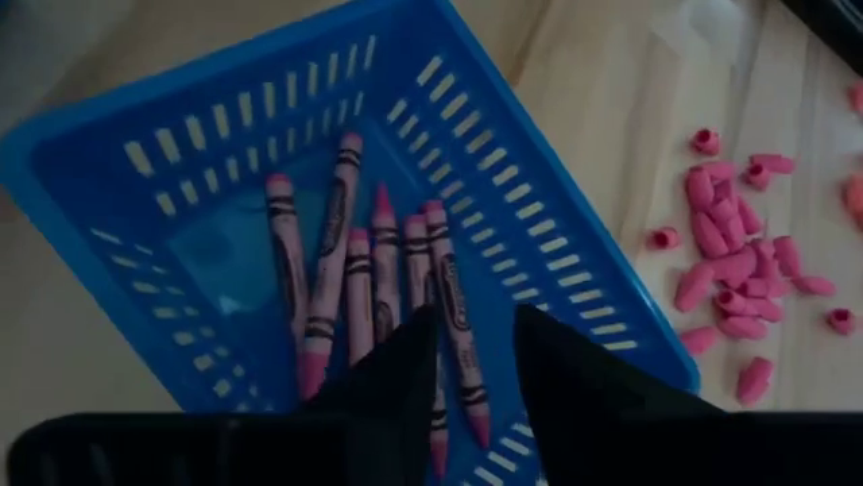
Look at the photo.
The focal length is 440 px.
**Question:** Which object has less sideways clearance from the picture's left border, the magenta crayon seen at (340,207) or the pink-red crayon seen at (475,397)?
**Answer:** the magenta crayon

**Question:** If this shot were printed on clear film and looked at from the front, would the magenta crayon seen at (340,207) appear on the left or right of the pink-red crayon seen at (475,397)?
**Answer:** left

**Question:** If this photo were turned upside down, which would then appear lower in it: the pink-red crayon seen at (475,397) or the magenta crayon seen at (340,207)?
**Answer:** the magenta crayon

